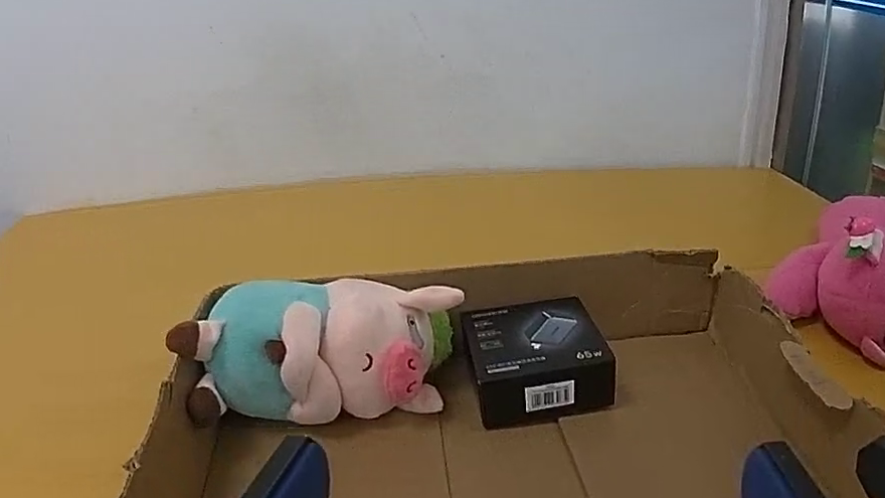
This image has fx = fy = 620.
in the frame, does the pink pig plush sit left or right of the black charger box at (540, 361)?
left
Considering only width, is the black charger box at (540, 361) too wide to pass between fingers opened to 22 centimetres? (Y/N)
N
